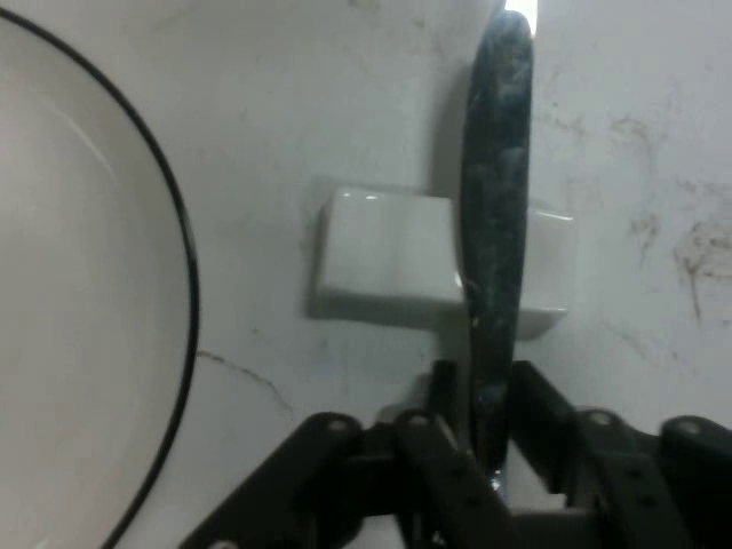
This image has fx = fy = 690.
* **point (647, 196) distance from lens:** 0.211 metres.
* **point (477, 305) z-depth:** 0.184 metres.
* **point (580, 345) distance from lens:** 0.203 metres.
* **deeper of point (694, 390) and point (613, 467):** Point (694, 390).
